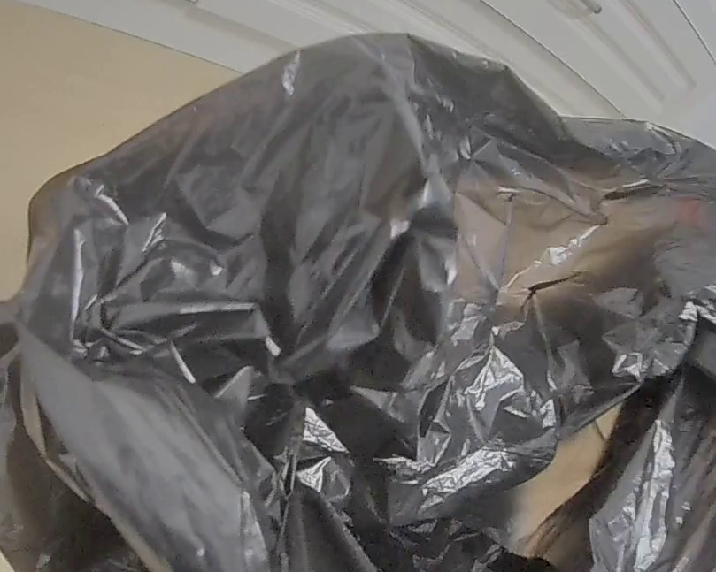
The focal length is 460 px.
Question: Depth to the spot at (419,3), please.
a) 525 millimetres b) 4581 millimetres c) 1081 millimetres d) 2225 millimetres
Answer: a

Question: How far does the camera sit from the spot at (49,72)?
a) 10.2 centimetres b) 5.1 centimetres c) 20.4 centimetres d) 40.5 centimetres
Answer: d

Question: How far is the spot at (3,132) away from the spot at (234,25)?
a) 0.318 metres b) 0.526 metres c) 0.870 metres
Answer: a

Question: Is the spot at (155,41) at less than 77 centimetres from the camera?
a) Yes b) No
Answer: a

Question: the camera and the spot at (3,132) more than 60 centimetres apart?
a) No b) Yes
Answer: a

